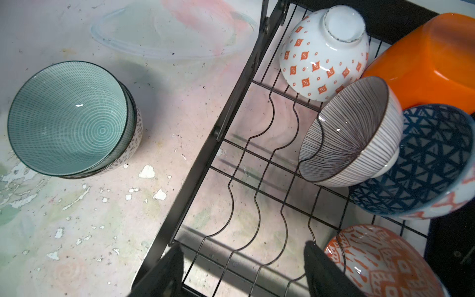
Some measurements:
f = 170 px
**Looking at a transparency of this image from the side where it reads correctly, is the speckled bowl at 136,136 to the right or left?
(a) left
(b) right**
a

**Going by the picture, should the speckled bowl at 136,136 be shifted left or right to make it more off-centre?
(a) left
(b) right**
a

